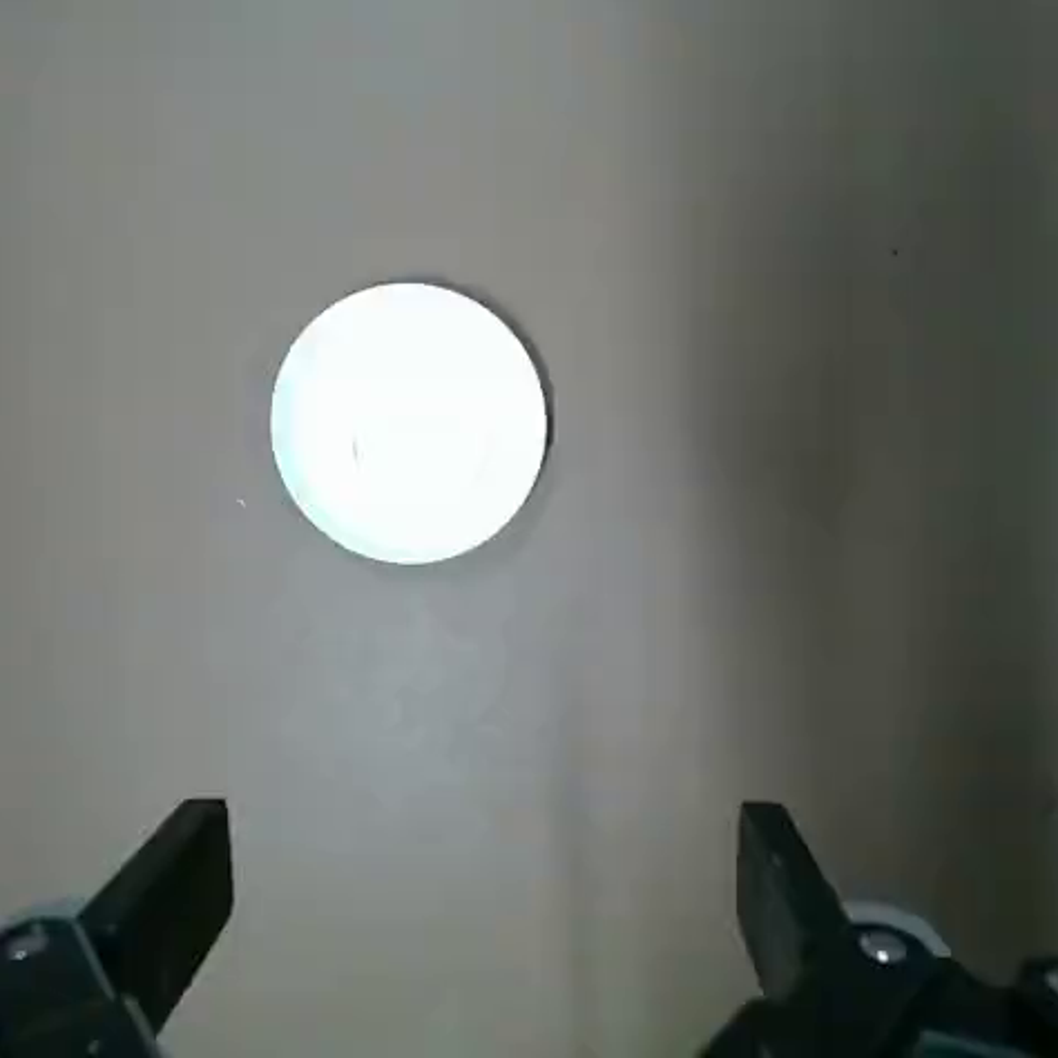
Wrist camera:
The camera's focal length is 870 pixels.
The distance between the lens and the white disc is 58.8 cm.
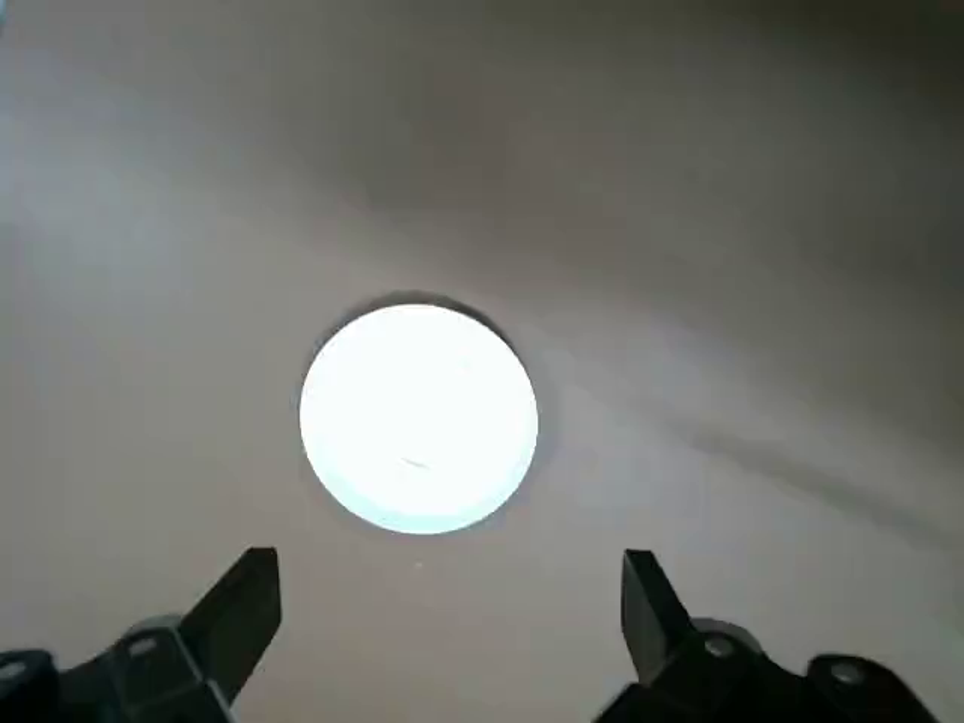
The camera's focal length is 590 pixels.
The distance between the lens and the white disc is 46.5 cm.
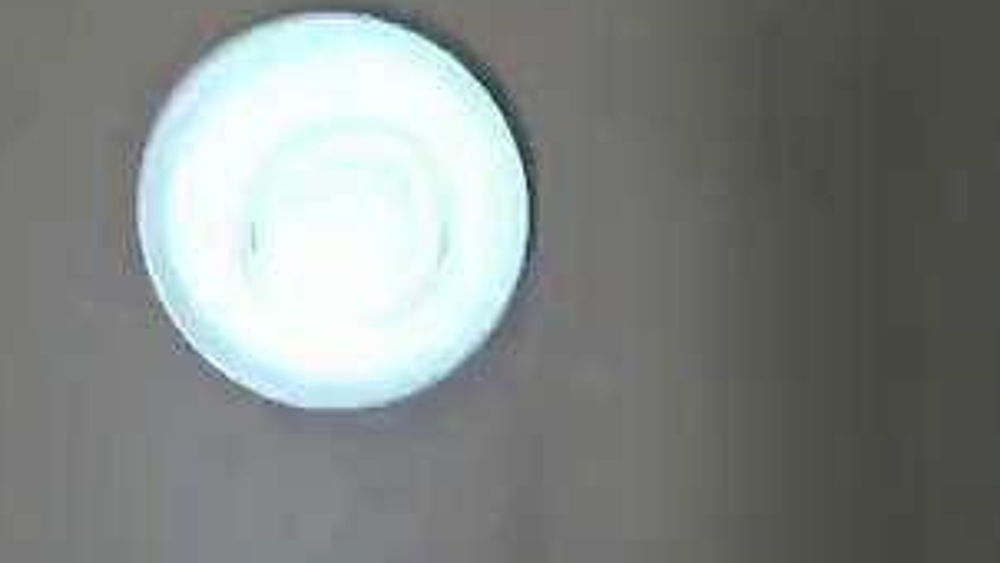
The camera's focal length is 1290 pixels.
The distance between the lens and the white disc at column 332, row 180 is 62.1 cm.
